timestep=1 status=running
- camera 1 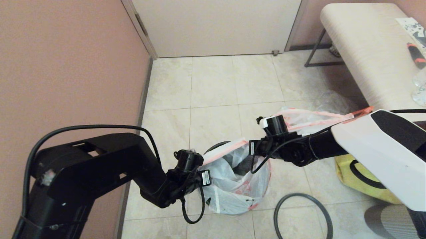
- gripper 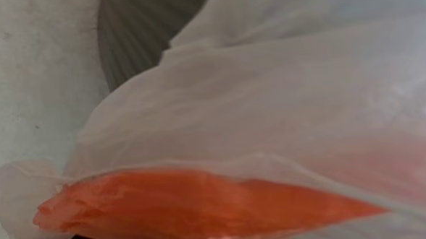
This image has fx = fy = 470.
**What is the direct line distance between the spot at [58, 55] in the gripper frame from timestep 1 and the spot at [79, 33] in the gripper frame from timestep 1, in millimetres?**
~21mm

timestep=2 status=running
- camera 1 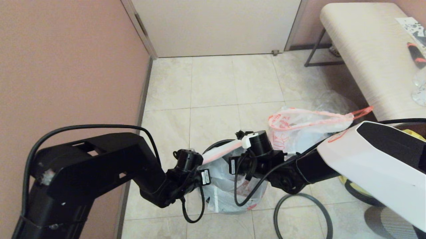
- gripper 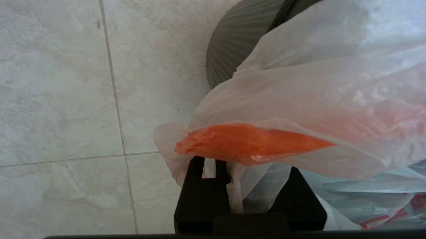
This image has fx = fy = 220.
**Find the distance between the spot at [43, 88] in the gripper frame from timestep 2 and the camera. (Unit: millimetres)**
~289mm

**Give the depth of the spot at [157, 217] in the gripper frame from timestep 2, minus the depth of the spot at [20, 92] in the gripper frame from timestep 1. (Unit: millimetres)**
105mm

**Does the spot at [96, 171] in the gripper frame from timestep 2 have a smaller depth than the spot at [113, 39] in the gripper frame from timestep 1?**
No

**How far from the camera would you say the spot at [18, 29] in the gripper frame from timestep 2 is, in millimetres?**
~260mm

